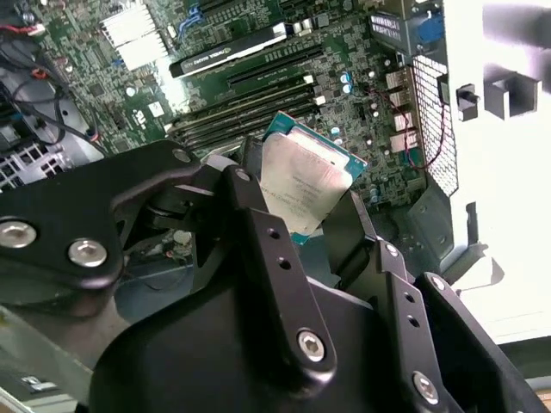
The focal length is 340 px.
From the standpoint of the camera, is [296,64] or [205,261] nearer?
[205,261]

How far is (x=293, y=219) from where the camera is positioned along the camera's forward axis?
165 mm

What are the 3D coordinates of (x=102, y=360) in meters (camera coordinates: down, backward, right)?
(0.026, -0.057, -0.029)

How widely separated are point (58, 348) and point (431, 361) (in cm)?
7.7

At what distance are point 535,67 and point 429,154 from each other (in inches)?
5.41

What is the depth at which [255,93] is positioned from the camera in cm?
32.2

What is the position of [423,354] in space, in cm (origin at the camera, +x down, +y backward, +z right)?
(3.5, -7.9, 3.5)

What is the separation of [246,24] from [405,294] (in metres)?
0.274

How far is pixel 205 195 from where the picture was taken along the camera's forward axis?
10.7cm

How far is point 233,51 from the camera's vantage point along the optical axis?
24.0 cm

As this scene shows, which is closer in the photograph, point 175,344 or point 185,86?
point 175,344

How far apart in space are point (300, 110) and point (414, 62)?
0.107m

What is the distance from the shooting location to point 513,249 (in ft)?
1.406

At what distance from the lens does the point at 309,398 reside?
62 millimetres

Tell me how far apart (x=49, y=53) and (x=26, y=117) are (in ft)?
0.272

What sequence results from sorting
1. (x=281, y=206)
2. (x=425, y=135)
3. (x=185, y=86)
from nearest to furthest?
(x=281, y=206), (x=425, y=135), (x=185, y=86)

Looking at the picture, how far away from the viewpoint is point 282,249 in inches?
3.38

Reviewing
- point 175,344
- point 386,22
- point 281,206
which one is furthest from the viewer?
point 386,22

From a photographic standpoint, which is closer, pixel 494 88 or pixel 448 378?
pixel 448 378

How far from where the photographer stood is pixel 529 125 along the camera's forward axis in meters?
0.348

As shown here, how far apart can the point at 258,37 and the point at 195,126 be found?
12.8cm

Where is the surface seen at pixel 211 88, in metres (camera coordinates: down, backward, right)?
(-0.110, -0.323, -0.060)

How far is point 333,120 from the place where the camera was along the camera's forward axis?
0.335 metres
